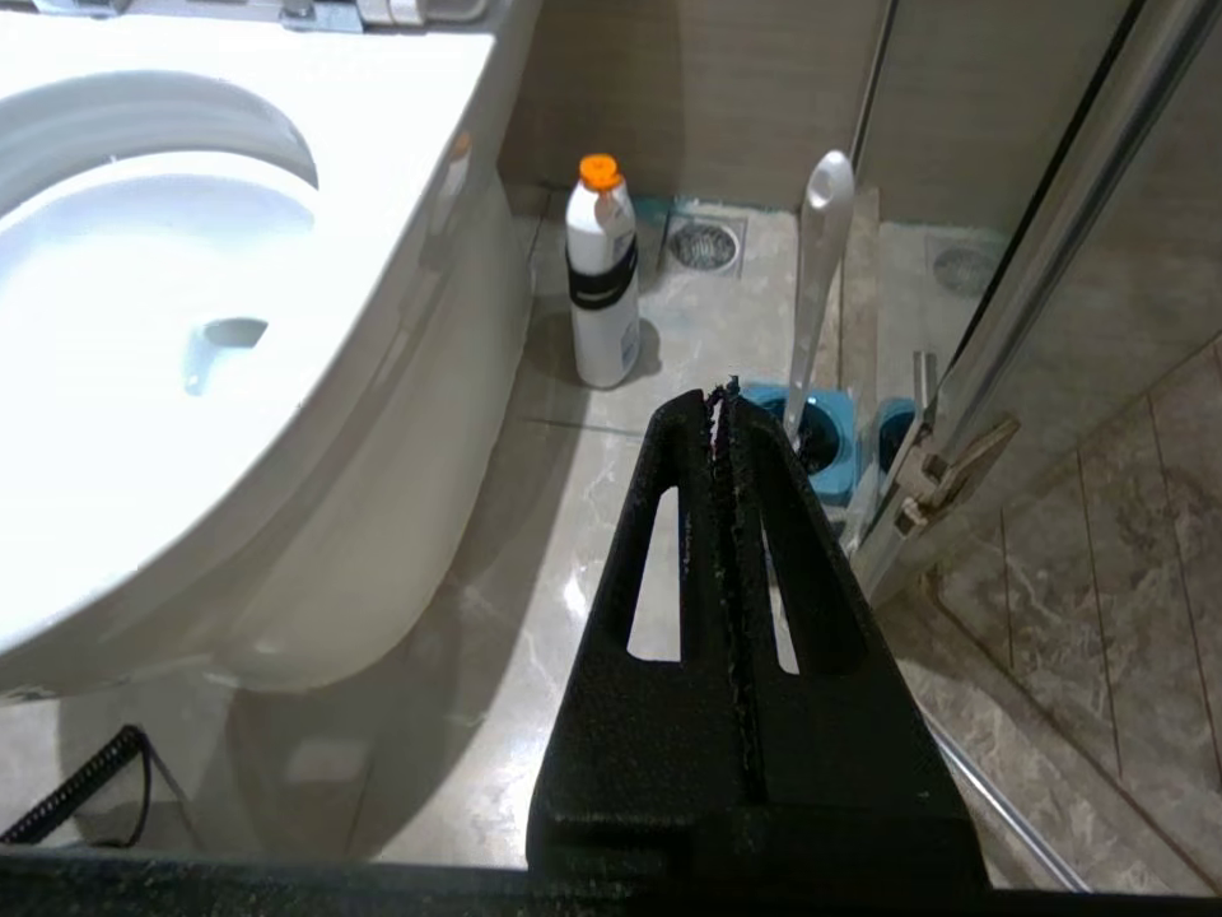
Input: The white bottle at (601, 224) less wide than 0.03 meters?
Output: no
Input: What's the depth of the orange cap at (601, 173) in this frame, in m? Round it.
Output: 0.68 meters
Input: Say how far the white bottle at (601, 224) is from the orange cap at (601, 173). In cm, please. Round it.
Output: 4 centimeters
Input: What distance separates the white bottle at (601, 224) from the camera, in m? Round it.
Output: 0.71 meters
